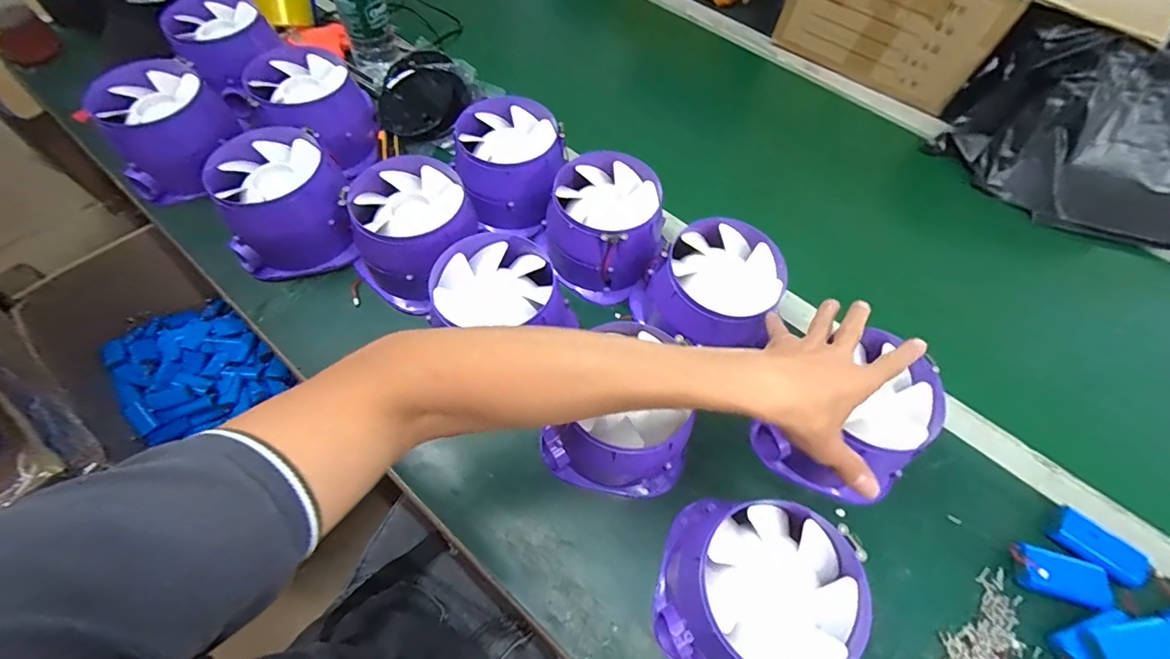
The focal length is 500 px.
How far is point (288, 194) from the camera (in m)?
0.505
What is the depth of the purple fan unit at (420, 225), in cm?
54.0
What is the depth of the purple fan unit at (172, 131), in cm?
58.0
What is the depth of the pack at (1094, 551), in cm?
44.5
